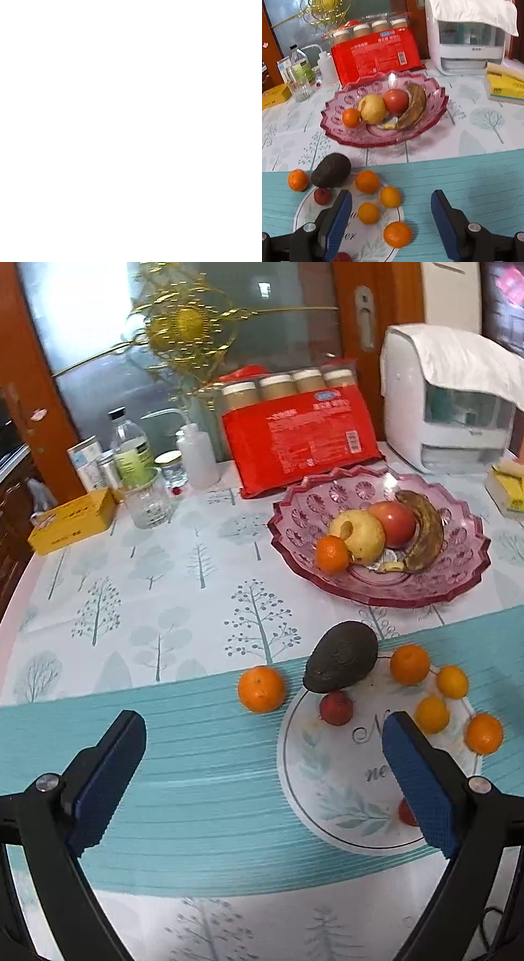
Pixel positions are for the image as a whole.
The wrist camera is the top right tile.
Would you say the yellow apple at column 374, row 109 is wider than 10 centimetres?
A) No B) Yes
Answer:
A
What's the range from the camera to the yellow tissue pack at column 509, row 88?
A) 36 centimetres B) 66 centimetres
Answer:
A
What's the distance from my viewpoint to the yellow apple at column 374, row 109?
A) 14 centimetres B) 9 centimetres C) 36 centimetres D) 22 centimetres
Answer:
C
